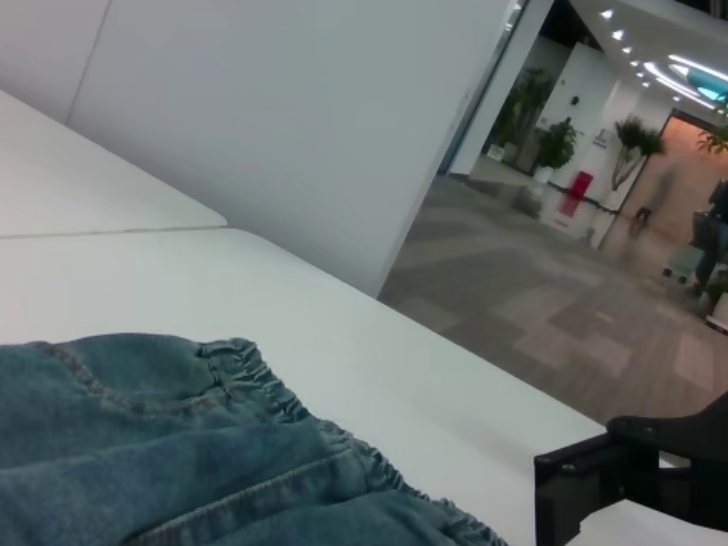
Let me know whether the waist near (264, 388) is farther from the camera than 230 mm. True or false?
True
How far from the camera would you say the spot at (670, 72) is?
About 536.1 cm.
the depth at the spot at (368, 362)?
Depth: 64.9 cm.
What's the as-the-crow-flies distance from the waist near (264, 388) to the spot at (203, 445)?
The distance is about 11.7 cm.
